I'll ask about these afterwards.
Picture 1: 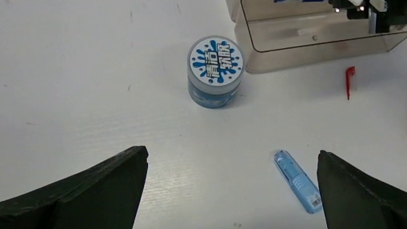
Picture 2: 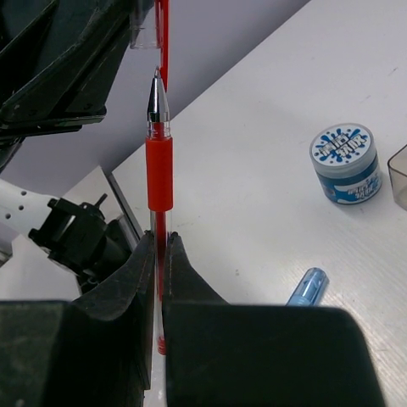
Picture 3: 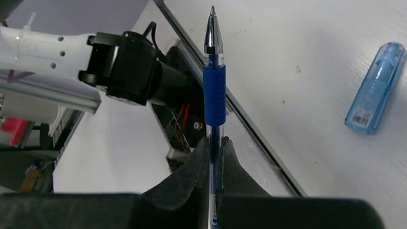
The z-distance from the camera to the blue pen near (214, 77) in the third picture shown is one hundred twenty-four millimetres.
